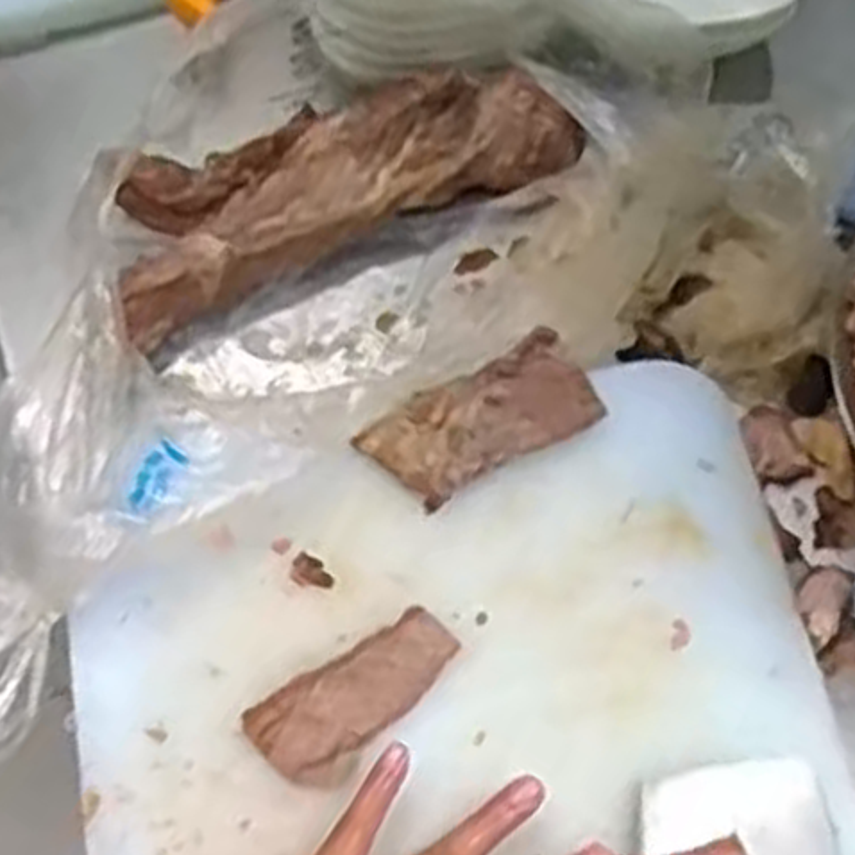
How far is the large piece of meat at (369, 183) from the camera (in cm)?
75.8
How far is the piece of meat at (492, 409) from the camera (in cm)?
69.1
